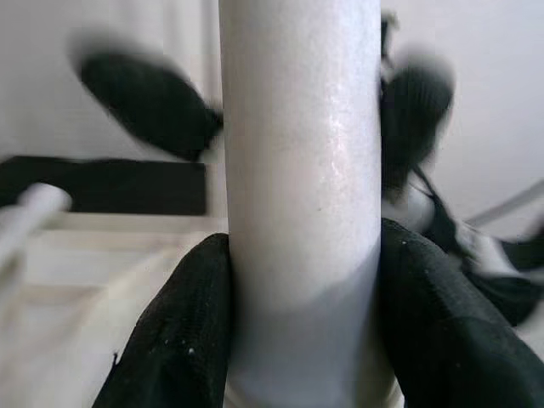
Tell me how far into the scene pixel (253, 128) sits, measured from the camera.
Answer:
0.075 m
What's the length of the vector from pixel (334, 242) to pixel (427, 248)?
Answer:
0.020 m
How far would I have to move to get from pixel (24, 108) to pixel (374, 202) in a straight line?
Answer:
0.968 m
